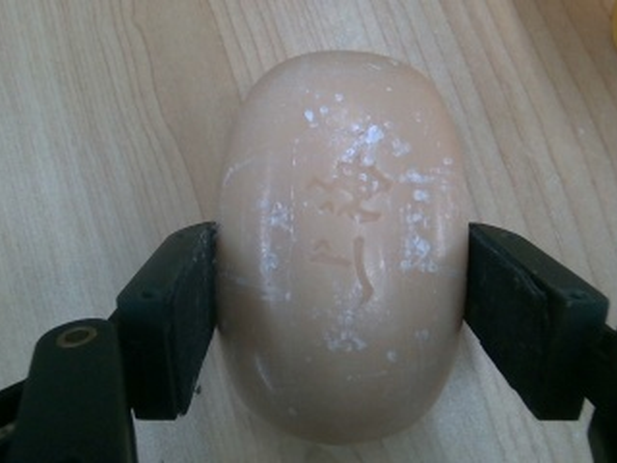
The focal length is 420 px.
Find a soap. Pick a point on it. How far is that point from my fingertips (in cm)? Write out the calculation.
Where the fingertips would meet: pixel (341, 255), depth ≈ 11.2 cm
Soap: pixel (344, 205), depth ≈ 7.6 cm
Forward = object depth − fingertip depth = 7.6 − 11.2 = -3.6 cm
Right of the fingertips ≈ -0.2 cm
Down from the fingertips ≈ -1.1 cm
Distance = √(forward² + right² + down²) = √((-3.6)² + (-0.2)² + (-1.1)²) = 3.8 cm
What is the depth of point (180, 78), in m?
0.118
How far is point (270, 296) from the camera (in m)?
0.076
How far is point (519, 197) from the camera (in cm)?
11.5
